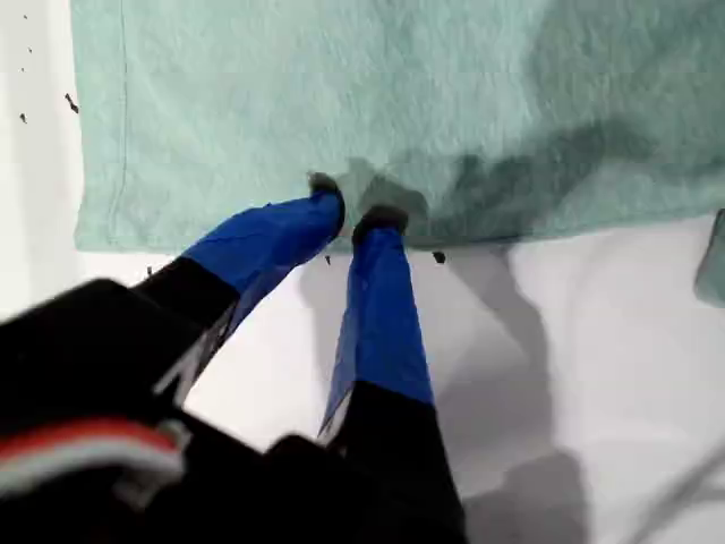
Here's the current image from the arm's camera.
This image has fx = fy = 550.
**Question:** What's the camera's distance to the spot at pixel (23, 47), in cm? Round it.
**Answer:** 20

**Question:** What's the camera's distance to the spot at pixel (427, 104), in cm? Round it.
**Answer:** 15

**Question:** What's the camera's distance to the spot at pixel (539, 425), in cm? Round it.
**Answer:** 17

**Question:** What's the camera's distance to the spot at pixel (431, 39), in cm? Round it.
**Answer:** 15

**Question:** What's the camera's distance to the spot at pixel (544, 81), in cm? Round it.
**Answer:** 14

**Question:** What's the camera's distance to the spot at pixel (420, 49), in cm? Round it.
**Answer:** 15

